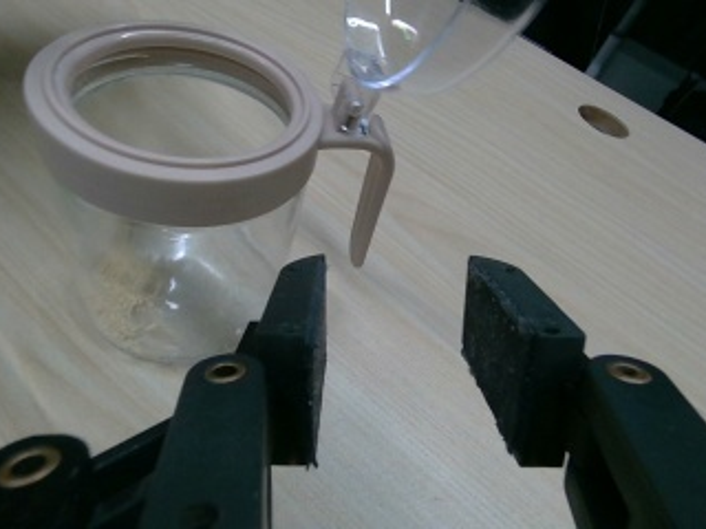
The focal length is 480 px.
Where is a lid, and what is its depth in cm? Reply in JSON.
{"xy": [162, 188], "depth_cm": 11.3}
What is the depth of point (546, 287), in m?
0.27
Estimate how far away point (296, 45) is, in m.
0.37
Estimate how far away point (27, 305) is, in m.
0.18
